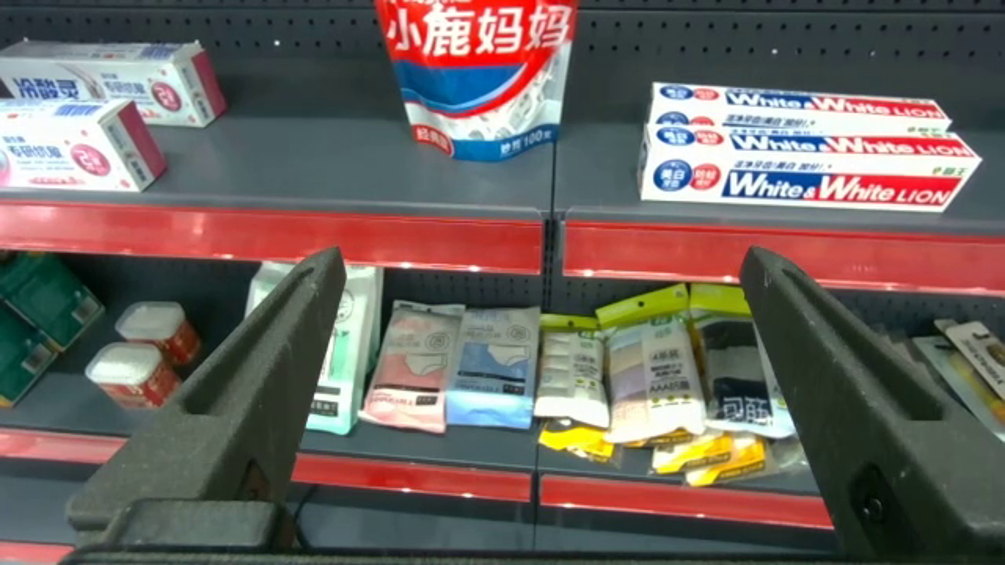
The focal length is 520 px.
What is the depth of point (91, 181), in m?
0.40
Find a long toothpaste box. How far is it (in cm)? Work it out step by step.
Position in the image: (79, 146)
Edges: (83, 102), (83, 189)
Size in the image = 189 - 102 = 87 px
Physical size ≈ 6.5 cm
Depth = focal length × physical size / size in the image = 520 × 6.5 / 87 = 38.9 cm
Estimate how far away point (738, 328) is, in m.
0.70
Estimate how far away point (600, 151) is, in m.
0.43
